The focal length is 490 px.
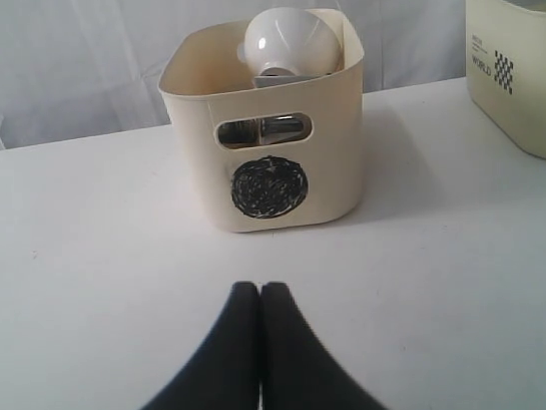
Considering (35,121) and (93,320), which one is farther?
(35,121)

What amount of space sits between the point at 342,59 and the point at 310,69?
0.039 meters

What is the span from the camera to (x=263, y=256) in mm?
431

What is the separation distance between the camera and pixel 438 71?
2.487ft

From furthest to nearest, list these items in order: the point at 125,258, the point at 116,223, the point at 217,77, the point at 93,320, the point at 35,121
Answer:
the point at 35,121 > the point at 217,77 > the point at 116,223 > the point at 125,258 > the point at 93,320

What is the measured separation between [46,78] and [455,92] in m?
0.604

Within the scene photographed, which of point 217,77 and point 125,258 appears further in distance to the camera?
point 217,77

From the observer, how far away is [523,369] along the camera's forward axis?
30.5cm

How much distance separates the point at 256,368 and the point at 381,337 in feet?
0.870

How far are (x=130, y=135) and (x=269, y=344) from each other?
2.198ft

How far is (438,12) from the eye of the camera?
0.713m

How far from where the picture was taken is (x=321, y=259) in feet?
1.365

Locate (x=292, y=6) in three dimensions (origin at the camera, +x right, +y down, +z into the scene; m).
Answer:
(0.027, -0.286, 0.704)

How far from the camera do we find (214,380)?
77 millimetres

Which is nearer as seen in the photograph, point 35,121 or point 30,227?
point 30,227

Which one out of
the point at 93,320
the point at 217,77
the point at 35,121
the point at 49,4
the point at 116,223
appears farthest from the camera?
the point at 35,121

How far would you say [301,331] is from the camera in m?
0.093

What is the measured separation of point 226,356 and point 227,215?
1.205 ft

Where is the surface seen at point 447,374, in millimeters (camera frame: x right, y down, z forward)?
(105, 102, 308)

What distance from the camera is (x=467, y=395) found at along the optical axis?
295 mm

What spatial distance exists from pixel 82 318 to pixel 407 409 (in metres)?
0.252

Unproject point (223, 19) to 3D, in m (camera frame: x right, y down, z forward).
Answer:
(-0.072, -0.271, 0.711)

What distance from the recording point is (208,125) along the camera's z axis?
0.387 metres
